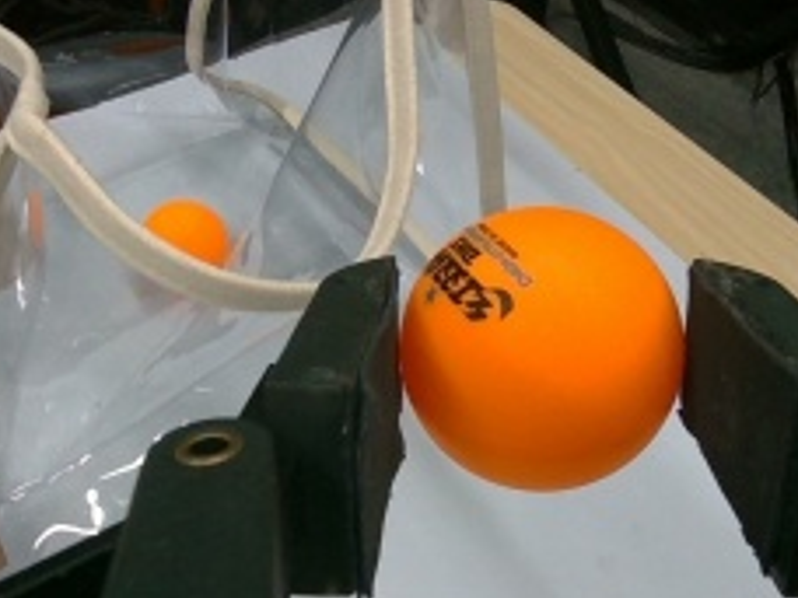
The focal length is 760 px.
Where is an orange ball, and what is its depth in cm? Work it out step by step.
Pixel: (180, 222)
Edge pixels: (155, 208), (233, 248)
Apparent size = sqrt((233 - 155)**2 + (248 - 208)**2) = 88 px
Real size ~ 4.0 cm
Distance from the camera = focal length * real size / apparent size = 760 * 4.0 / 88 = 34.5 cm
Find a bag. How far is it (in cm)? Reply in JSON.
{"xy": [43, 337], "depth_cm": 34.7}
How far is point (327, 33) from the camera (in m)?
0.515
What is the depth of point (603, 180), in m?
0.469
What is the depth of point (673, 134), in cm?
50.3
